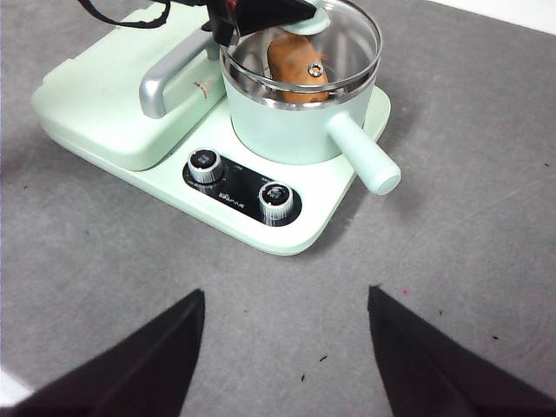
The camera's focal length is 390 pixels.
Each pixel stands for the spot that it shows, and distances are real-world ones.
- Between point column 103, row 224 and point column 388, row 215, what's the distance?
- approximately 32.4cm
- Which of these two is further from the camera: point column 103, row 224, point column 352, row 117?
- point column 103, row 224
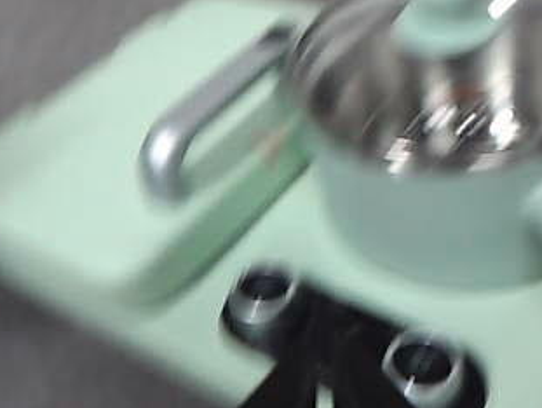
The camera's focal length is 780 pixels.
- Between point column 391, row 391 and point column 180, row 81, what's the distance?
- approximately 41.1cm
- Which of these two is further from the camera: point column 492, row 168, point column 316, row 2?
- point column 316, row 2
